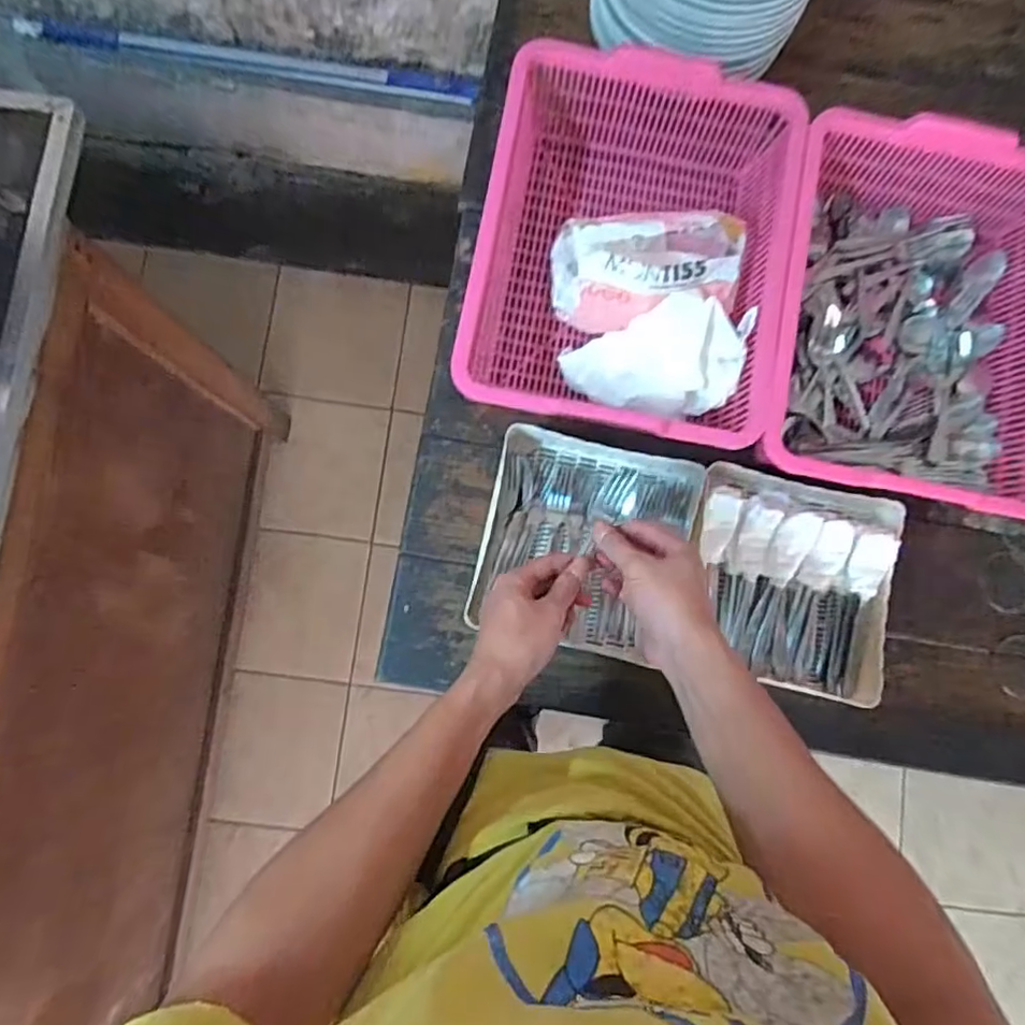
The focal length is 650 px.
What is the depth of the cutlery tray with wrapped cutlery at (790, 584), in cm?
67.5
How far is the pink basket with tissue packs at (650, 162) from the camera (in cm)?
70.8
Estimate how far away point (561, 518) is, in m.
0.66
